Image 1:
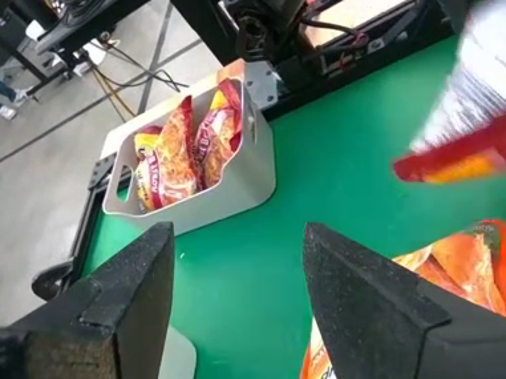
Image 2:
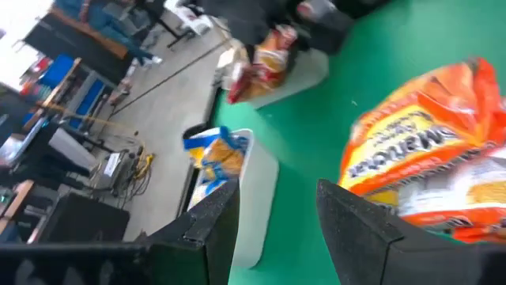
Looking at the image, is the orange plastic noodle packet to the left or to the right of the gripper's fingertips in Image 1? left
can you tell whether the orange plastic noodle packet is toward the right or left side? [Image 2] right
